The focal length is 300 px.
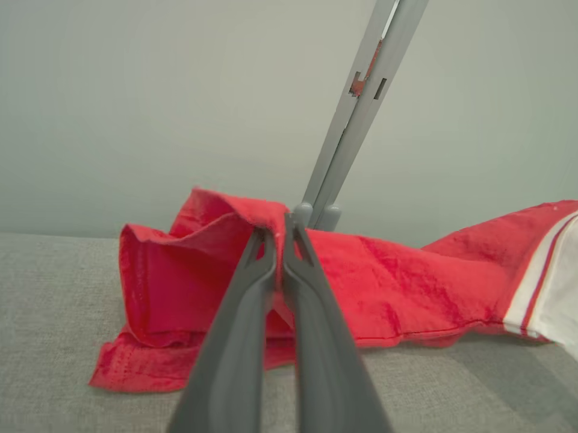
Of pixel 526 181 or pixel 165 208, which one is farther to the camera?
pixel 526 181

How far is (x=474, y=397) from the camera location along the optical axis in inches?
9.15

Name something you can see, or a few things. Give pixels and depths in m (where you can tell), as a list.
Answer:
- garment (392, 282)
- pale grey slotted post (356, 113): 0.487 m

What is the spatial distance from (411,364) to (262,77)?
0.392 metres

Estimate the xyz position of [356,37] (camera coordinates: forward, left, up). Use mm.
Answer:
(415, -96, 257)

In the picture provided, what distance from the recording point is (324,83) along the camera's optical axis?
0.446 metres

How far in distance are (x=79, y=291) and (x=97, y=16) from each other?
337mm

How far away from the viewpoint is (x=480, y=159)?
1.982 feet

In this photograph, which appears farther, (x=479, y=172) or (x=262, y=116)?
(x=479, y=172)

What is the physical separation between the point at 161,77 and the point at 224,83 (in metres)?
0.087

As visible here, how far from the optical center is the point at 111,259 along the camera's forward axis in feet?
0.766

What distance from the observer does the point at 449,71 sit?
47.7 cm

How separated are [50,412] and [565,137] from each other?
0.880 metres

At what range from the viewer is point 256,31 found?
38.0cm

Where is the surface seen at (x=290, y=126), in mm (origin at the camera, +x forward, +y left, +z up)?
(477, -2, 148)

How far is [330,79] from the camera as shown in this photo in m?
0.443

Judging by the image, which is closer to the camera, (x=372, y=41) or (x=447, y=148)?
(x=372, y=41)

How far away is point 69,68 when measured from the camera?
35.0cm
